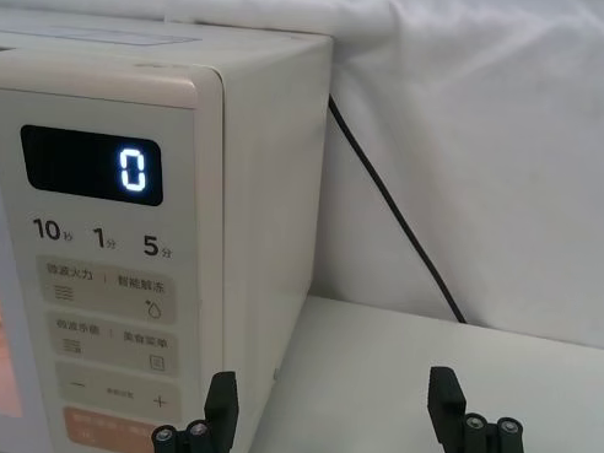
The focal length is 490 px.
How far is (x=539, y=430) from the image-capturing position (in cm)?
35.3

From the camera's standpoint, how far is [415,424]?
1.162 feet

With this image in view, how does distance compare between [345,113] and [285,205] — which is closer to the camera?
[285,205]

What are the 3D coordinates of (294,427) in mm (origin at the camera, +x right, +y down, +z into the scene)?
(-6, 145, 347)

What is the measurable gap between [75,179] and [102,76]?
1.55 inches

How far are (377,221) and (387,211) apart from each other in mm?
14

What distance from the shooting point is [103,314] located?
19.6 cm

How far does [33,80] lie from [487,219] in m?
0.372

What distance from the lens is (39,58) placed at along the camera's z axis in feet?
0.537

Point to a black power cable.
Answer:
(402, 222)

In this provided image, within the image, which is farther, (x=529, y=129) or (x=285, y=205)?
(x=529, y=129)

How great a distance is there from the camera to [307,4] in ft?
1.285

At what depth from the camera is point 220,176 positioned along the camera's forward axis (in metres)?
0.174

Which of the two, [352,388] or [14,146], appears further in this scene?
[352,388]

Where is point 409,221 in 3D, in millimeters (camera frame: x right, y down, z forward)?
(102, -5, 458)

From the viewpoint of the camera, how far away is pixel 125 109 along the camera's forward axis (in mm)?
159

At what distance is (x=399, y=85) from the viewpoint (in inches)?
15.90

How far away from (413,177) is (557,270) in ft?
0.510
